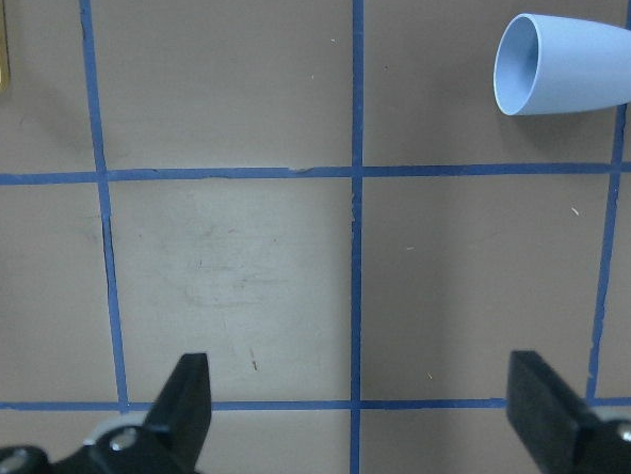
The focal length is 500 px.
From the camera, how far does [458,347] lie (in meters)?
0.492

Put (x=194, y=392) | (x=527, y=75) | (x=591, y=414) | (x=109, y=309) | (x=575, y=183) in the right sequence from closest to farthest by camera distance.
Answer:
1. (x=591, y=414)
2. (x=194, y=392)
3. (x=527, y=75)
4. (x=575, y=183)
5. (x=109, y=309)

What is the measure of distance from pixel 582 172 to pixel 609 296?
0.411ft

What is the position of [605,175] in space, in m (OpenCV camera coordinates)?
(0.269, -0.057, 0.458)

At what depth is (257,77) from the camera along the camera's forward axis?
0.447 m

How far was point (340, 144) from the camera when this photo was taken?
1.498 feet

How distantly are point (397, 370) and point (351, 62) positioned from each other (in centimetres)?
29.8

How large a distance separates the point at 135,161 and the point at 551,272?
1.333ft

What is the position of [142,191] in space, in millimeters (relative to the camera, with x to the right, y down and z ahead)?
(-162, -42, 468)

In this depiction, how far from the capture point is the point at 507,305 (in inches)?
19.02

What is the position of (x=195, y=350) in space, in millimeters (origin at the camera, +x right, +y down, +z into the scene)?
(-120, 113, 498)

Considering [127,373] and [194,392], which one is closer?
[194,392]

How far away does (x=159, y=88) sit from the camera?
0.450 meters

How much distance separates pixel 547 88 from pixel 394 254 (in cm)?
19.1

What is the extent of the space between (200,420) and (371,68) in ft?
1.233

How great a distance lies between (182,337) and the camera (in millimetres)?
496

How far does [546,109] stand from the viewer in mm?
396

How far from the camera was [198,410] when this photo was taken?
0.132m

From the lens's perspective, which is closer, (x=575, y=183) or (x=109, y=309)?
(x=575, y=183)

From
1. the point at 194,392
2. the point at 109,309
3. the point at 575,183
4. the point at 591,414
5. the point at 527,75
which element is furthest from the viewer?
the point at 109,309

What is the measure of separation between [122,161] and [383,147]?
0.790ft

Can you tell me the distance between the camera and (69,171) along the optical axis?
46.6 cm

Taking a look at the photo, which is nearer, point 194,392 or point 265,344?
point 194,392
